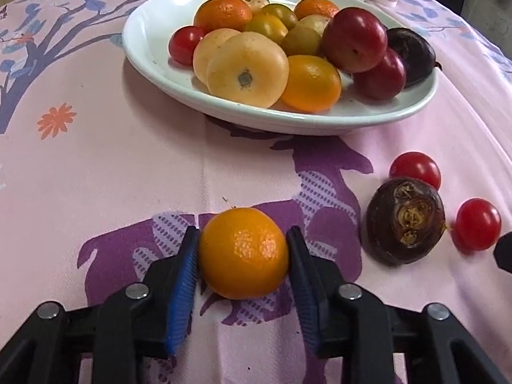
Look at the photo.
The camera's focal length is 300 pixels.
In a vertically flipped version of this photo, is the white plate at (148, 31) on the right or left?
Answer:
Left
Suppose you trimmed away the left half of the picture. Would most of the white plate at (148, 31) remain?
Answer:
No
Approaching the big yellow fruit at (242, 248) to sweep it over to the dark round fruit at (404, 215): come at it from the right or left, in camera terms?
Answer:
Left
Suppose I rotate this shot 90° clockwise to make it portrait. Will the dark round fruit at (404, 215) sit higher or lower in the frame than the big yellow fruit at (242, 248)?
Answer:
Lower
